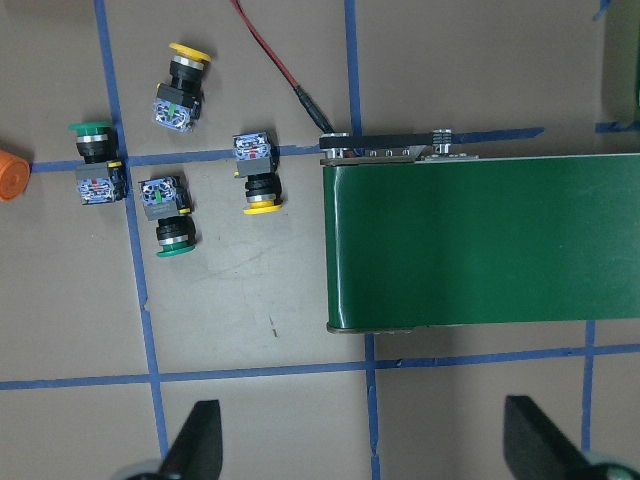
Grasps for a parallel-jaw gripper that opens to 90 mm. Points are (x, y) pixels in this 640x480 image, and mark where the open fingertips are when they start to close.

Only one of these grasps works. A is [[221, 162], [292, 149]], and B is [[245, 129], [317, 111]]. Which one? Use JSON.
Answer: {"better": "A", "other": "finger_hits_object"}

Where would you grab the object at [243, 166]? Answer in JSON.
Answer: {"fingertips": [[228, 177], [287, 167]]}

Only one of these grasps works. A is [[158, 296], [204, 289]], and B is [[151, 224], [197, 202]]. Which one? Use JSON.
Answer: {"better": "B", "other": "misses"}

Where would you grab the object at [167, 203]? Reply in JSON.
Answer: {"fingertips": [[145, 221], [201, 207]]}

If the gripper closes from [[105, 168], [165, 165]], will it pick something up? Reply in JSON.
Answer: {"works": false, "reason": "finger_hits_object"}

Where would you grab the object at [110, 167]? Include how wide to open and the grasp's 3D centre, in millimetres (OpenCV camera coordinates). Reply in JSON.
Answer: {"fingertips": [[73, 164], [134, 161]], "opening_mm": 61, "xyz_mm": [-221, -80, 468]}

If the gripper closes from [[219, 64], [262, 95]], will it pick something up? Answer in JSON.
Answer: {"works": false, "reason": "misses"}

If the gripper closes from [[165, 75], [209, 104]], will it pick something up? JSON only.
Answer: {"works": true}

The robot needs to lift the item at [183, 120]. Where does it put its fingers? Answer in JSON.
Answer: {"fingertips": [[179, 43], [191, 137]]}

